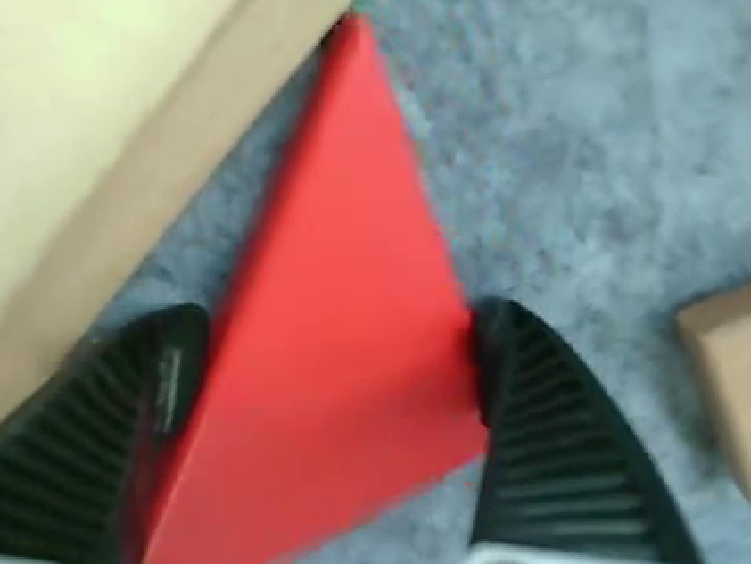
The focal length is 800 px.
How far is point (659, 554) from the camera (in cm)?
7.7
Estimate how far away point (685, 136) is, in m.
0.11
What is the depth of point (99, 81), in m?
0.10
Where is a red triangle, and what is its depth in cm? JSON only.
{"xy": [338, 404], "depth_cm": 11.1}
